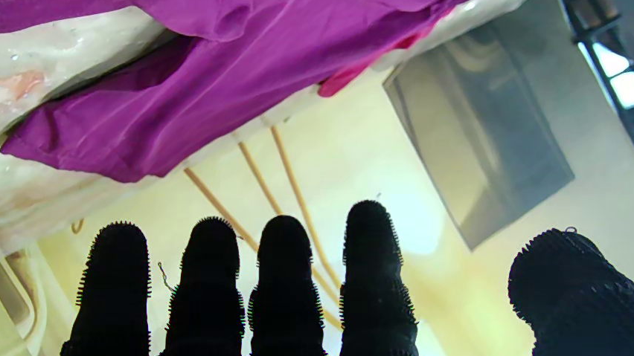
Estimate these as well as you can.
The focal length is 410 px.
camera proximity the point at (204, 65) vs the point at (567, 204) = The point at (204, 65)
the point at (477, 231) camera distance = 0.825 meters
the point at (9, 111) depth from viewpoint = 0.202 meters
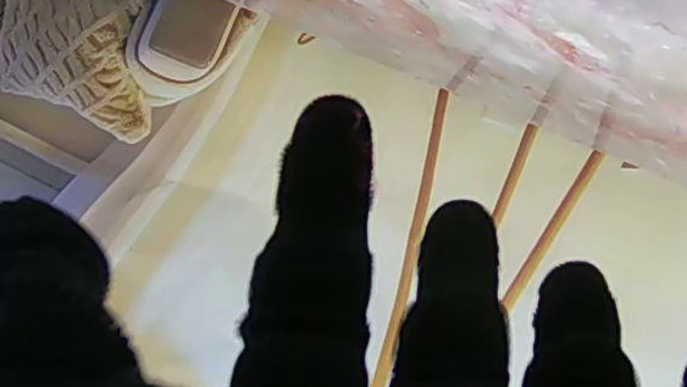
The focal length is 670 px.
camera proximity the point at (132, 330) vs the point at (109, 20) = The point at (132, 330)
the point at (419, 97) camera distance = 0.676 meters
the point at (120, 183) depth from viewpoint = 0.736 meters
